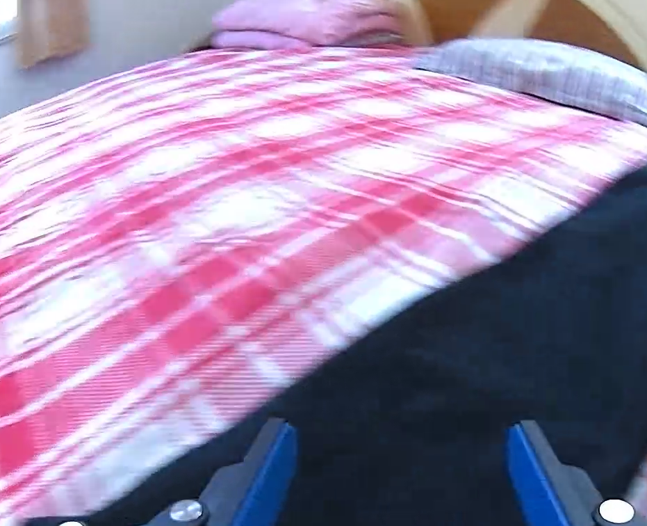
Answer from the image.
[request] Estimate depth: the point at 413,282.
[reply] 271 millimeters
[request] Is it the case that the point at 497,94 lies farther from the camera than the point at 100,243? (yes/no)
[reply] Yes
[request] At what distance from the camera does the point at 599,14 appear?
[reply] 821 millimeters
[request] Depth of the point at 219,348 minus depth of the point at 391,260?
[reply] -58 millimeters
